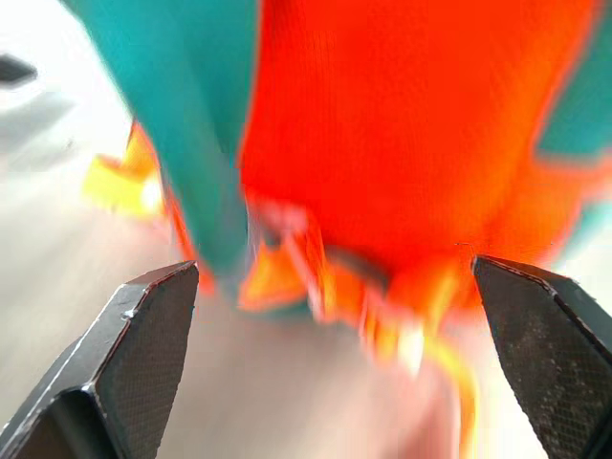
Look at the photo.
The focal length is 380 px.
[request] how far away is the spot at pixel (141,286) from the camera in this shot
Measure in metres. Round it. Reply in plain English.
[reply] Looks like 0.08 meters.
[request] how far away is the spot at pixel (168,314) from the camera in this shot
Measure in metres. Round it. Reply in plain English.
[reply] Looks like 0.08 meters.
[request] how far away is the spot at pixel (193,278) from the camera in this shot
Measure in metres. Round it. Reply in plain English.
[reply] Looks like 0.10 meters.
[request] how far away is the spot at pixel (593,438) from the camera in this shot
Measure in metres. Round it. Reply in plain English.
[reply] Looks like 0.07 meters.
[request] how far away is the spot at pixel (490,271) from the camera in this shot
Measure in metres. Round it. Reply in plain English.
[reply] Looks like 0.10 meters.
